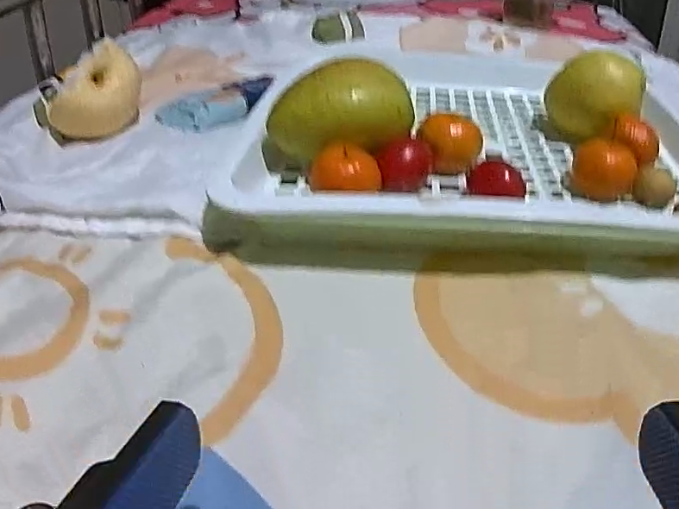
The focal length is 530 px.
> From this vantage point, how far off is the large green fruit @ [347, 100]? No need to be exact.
28 cm
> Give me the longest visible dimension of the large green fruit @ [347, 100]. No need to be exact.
8 cm
